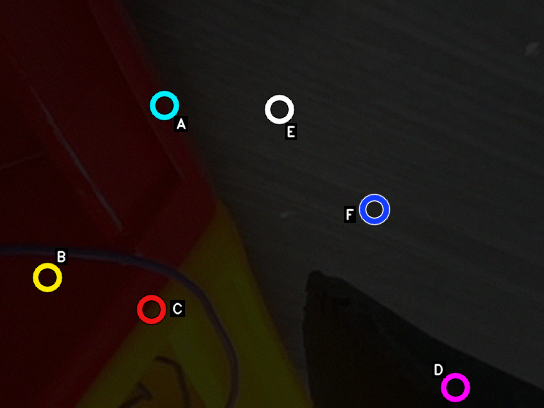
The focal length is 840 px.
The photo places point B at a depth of 0.170 meters.
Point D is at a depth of 0.095 meters.
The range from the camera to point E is 0.205 meters.
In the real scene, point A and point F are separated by 0.092 meters, point to point.
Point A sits 0.156 meters from the camera.
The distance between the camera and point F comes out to 0.232 meters.
